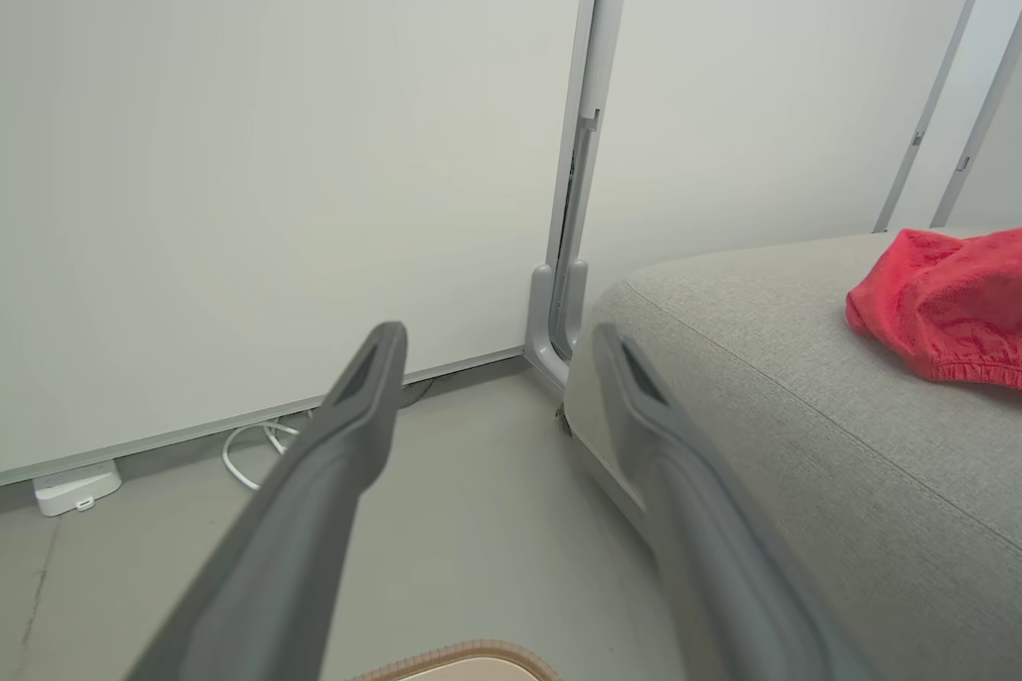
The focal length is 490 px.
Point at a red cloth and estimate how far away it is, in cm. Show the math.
Pixel: (986, 305)
Edge pixels: (972, 381), (999, 232)
Size in the image = √((999 - 972)² + (381 - 232)²) = 151 px
Physical size ≈ 12.2 cm
Depth = focal length × physical size / size in the image = 490 × 12.2 / 151 = 39.6 cm
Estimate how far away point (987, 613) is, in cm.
28.5
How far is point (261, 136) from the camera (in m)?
0.563
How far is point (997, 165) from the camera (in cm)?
115.0
